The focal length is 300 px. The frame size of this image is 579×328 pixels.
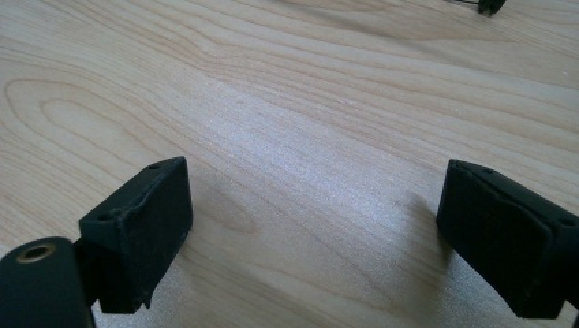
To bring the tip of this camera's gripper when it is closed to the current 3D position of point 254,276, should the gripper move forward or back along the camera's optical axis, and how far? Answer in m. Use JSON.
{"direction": "back", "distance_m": 0.020}

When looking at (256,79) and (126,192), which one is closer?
(126,192)

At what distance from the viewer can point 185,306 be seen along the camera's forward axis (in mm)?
88

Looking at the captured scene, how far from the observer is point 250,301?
0.09 meters

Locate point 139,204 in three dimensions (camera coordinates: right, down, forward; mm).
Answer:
(-33, 9, 66)

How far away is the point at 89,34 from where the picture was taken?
0.14 m

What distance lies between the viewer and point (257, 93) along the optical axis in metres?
0.12

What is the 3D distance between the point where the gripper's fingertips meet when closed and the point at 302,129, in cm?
2.3

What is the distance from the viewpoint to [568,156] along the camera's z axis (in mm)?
112

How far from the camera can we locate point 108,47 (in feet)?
0.45

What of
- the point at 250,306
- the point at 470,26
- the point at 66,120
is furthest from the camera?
the point at 470,26

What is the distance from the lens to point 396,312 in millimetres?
88

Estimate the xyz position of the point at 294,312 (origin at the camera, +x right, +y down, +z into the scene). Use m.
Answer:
(0.002, 0.044, 0.088)

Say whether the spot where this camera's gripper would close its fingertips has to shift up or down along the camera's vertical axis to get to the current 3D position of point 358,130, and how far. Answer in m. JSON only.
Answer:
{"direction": "up", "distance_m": 0.022}

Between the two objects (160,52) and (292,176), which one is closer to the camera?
(292,176)

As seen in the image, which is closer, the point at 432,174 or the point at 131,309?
the point at 131,309

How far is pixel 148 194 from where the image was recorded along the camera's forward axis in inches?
2.75

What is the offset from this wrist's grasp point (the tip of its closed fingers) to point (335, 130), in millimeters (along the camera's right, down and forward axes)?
(9, -22, 4)

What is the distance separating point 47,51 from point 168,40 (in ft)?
0.18

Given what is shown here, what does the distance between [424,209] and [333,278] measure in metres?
0.04

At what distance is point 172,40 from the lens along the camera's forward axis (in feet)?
0.45

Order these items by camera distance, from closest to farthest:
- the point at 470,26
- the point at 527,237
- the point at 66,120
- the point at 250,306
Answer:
the point at 527,237 → the point at 250,306 → the point at 66,120 → the point at 470,26

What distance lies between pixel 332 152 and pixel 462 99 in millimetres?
62

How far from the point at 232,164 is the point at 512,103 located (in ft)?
0.39

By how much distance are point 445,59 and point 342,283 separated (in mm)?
109

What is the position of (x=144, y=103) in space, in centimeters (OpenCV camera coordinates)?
(-5.9, -2.5, 12.2)
